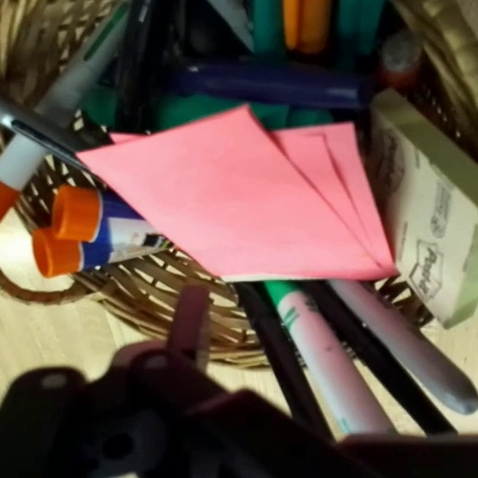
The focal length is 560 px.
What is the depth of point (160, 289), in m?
0.242
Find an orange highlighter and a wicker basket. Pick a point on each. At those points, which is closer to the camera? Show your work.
Orange highlighter: at (306, 44), depth ~ 14.7 cm
Wicker basket: at (49, 6), depth ~ 17.6 cm
Depths: 14.7 < 17.6
Answer: orange highlighter
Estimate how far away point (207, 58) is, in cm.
16.2
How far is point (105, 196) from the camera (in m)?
0.203
